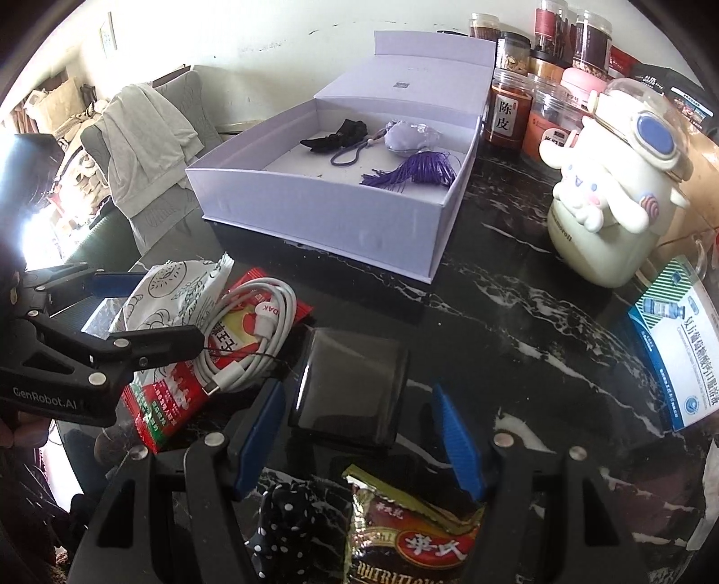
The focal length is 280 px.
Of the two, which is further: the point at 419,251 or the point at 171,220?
the point at 171,220

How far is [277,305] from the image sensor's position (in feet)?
0.498

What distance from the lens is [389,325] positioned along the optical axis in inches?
6.26

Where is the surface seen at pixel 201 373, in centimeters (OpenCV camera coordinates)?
(-8.4, 3.4, 12.9)

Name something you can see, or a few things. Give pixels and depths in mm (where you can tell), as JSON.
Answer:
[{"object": "brown snack bag", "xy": [414, 535], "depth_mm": 70}, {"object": "dark square case", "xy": [351, 391], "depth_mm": 104}, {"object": "bread packet", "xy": [175, 292], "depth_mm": 123}, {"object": "cream Cinnamoroll jar", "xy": [616, 193]}, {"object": "black marble table", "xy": [517, 315], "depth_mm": 158}, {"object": "blue medicine box", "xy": [679, 346]}]

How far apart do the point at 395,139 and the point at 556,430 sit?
11.38 inches

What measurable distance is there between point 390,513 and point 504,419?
81 mm

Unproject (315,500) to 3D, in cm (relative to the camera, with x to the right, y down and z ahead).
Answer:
(-2.0, 9.0, 10.7)

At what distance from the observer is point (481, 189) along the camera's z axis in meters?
0.241

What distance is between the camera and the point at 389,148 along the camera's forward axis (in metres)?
0.252

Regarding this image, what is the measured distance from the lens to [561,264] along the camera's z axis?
18.1 cm

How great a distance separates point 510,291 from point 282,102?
0.831 m

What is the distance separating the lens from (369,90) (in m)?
0.279

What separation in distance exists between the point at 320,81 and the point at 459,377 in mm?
758

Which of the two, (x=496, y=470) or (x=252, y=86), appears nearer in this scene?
(x=496, y=470)

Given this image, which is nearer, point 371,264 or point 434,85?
point 371,264

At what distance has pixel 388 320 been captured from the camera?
16.1 cm

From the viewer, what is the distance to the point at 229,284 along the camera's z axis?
186 millimetres
